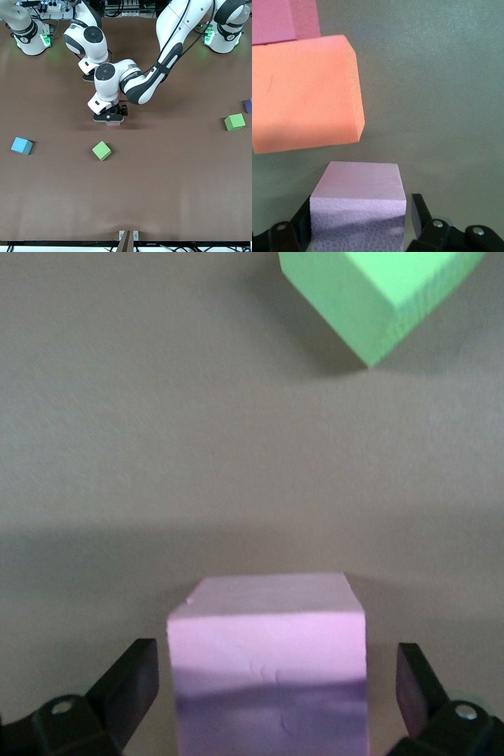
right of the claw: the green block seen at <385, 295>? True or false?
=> True
